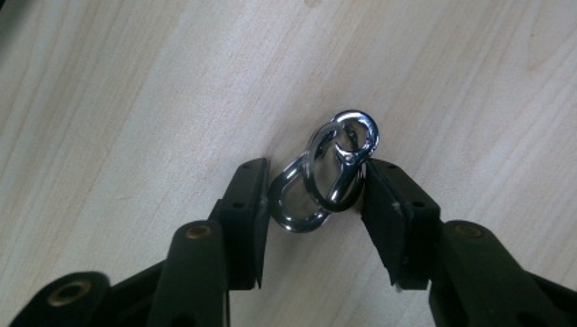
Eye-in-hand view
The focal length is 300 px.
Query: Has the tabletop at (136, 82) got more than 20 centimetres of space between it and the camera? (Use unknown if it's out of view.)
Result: no
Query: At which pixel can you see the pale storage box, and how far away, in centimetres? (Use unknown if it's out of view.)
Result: unknown
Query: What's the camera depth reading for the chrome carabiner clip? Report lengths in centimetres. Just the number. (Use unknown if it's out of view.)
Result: 9.4
